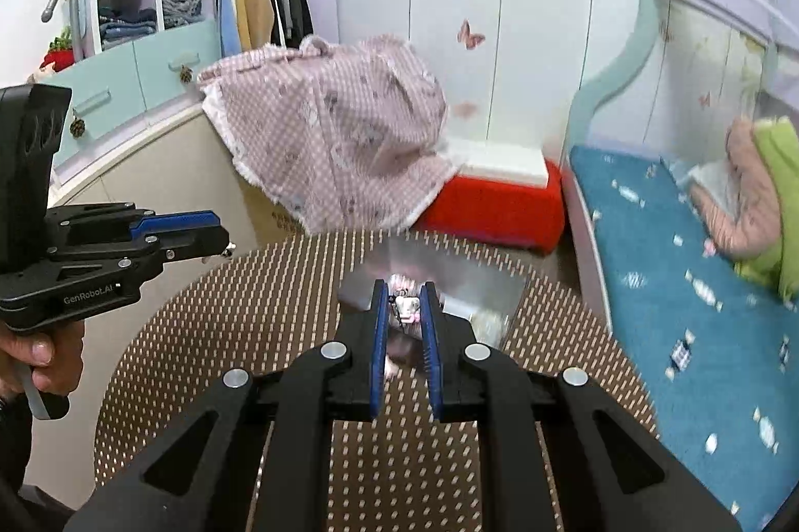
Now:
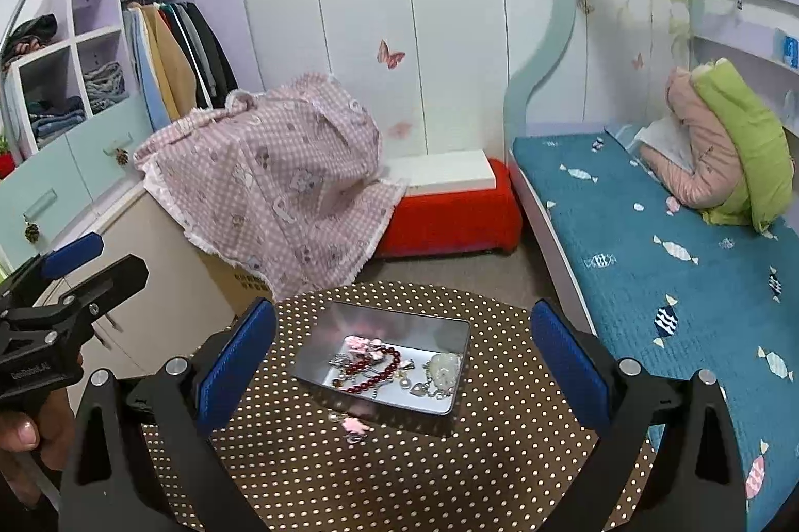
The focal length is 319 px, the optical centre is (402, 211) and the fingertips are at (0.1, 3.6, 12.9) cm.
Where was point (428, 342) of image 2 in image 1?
[476, 296]
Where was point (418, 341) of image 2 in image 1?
[466, 293]
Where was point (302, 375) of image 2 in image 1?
[347, 300]
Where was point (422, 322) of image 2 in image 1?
[474, 275]
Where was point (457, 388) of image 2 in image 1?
[496, 347]
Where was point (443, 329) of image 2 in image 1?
[493, 286]
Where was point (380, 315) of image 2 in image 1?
[435, 258]
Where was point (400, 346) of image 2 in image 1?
[447, 294]
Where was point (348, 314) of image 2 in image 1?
[402, 252]
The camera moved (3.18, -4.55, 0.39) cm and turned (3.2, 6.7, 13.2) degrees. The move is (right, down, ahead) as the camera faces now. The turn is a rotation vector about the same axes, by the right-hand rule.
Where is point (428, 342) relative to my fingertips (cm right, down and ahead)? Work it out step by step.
In image 1: (476, 296)
Lens distortion: too large to triangulate
Depth by eye ≈ 30.2 cm
Right of the camera ≈ 2.6 cm
Down from the camera ≈ 13.2 cm
Offset = (right, down, depth) - fingertips = (2.6, 13.2, 30.2) - (0.1, 3.6, 12.9) = (2.5, 9.6, 17.3) cm
Is that point where the fingertips would close? no
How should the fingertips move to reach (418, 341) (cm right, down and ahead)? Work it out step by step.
In image 1: (466, 293)
Lens distortion: too large to triangulate
Depth by eye ≈ 30.6 cm
Right of the camera ≈ 1.6 cm
Down from the camera ≈ 13.3 cm
Offset = (right, down, depth) - fingertips = (1.6, 13.3, 30.6) - (0.1, 3.6, 12.9) = (1.5, 9.7, 17.7) cm
Is that point where the fingertips would close? no
